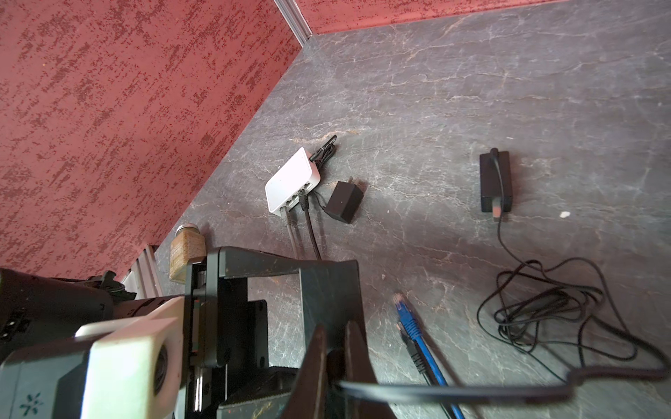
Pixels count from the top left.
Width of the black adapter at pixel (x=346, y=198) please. ~4.1 centimetres
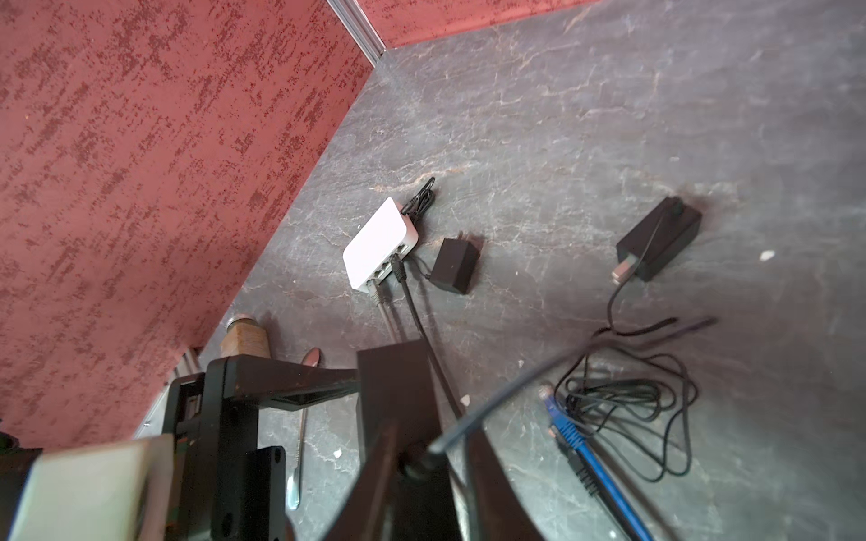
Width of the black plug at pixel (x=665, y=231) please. ~3.5 centimetres
